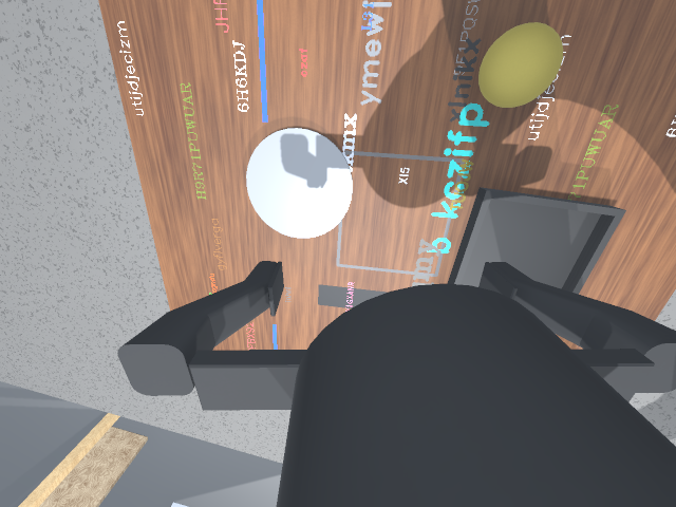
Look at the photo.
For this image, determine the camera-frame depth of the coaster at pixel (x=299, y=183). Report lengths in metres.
0.210 metres from the camera.
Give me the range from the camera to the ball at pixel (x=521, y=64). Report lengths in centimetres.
Depth: 13.8 centimetres.
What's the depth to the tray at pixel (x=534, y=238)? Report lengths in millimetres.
Looks like 207 millimetres.
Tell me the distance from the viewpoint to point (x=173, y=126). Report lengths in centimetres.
Point (x=173, y=126) sits about 20.8 centimetres away.
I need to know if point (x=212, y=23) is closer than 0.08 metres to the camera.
Nope.
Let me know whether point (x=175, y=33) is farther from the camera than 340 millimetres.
Nope.
